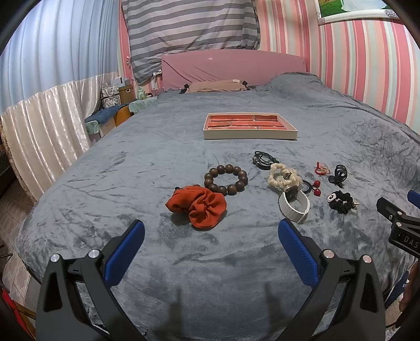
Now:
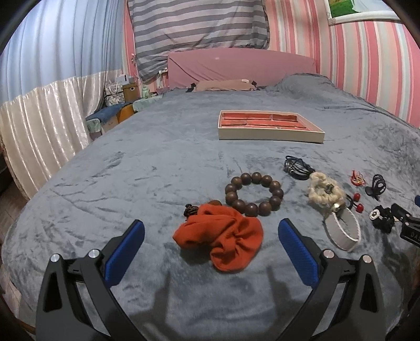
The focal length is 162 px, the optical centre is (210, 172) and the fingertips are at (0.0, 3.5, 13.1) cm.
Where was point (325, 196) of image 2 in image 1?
[281, 181]
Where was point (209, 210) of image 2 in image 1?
[189, 188]
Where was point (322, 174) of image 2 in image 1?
[281, 165]
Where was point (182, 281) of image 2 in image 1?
[171, 236]
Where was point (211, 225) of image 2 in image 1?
[188, 194]
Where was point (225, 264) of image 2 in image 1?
[199, 223]
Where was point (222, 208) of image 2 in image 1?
[198, 187]
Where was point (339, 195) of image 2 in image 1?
[294, 180]
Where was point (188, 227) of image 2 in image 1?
[174, 196]
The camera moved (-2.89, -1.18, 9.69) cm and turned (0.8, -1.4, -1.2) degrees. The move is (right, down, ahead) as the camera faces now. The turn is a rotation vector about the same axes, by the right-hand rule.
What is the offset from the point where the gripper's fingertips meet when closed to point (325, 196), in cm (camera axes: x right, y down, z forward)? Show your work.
In image 1: (281, 181)
Lens distortion: too large to triangulate
Estimated depth ≈ 20.5 cm
Right of the camera ≈ 17.9 cm
Down from the camera ≈ 3.7 cm
Offset = (right, down, depth) - fingertips = (17.9, 3.7, 20.5) - (0.0, 3.5, 13.1) = (17.9, 0.2, 7.4) cm
Between the fingers? no
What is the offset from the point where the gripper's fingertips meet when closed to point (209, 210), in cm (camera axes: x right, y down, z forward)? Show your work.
In image 1: (189, 188)
Lens distortion: small
Without the rotation = (189, 188) rotated by (-0.8, 1.4, 1.2) degrees = (193, 190)
Shift in y = 190 - 210 = -20 px
Pixels from centre = 190 - 172 = 18 px
Depth = (focal length · move down - pixels from centre · move ahead) / shift = (162 · (-1.18) - 18 · 9.69) / (-20) = (-191.16 - 174.42) / (-20) = -365.58 / (-20) = 18.3 cm
Right of the camera = (x - centre x) · depth / focal length = (209 - 210) · 18.3 / 162 = -0.1 cm
Down from the camera = (y - centre y) · depth / focal length = (210 - 172) · 18.3 / 162 = 4.3 cm
Offset = (right, down, depth) - fingertips = (-0.1, 4.3, 18.3) - (0.0, 3.5, 13.1) = (-0.1, 0.8, 5.2) cm
Between the fingers? no
